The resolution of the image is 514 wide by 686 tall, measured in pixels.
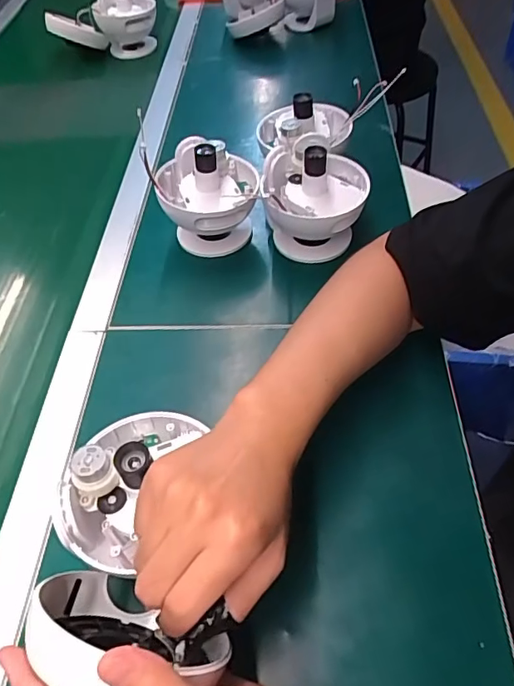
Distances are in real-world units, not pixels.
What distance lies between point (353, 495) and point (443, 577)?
8.7 cm

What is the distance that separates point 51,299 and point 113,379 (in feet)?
0.517

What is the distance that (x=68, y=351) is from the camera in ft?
1.733

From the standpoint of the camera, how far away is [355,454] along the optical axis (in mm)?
427

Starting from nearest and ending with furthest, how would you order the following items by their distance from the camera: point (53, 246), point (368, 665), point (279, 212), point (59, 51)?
point (368, 665), point (279, 212), point (53, 246), point (59, 51)

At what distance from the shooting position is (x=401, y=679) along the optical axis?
335 mm

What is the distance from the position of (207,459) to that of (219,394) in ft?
0.597

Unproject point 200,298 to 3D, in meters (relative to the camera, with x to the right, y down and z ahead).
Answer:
(-0.064, -0.050, 0.566)

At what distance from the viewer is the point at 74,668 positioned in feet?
0.810

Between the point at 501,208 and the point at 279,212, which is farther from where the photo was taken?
the point at 279,212

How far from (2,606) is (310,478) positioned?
0.836 feet

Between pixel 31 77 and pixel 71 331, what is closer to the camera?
pixel 71 331

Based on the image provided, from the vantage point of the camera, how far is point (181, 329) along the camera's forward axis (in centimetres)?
53.1

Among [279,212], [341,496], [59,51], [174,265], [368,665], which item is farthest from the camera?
[59,51]

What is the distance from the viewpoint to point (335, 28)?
38.73 inches

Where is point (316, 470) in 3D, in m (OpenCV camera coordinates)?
(0.049, 0.106, 0.415)

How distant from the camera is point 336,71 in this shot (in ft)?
3.206

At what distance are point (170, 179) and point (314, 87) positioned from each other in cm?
52.3

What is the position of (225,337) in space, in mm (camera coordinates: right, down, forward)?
(-32, -6, 519)

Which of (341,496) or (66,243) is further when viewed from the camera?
(66,243)

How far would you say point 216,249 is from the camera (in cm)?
59.9

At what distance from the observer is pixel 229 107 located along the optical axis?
0.944m

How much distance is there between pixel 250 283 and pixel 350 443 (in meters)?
0.237
